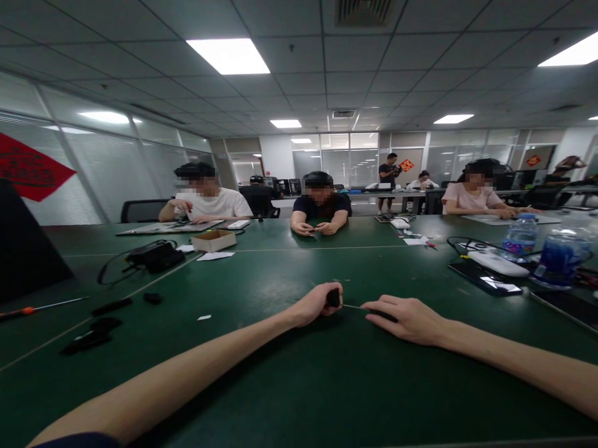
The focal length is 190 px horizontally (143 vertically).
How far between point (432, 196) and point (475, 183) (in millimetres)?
1809

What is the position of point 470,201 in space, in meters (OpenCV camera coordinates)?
(1.312, -0.232, 1.270)

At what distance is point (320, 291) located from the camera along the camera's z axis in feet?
1.125

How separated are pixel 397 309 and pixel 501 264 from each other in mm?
414

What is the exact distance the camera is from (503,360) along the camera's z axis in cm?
20.3

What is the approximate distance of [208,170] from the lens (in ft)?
4.466

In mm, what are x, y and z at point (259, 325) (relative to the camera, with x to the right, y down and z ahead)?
(-58, 208, 312)

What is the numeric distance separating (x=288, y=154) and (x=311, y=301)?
584.5 cm

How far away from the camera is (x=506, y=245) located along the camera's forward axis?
49.1 centimetres

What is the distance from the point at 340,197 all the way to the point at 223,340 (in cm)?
123.8

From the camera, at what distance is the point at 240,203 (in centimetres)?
162.0

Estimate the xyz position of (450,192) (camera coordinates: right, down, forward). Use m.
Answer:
(1.166, -0.322, 1.313)

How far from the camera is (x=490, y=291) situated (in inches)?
14.75

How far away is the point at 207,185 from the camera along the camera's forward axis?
1378 mm

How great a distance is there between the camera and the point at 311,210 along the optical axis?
1.312 meters

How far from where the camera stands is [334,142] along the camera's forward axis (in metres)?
6.143
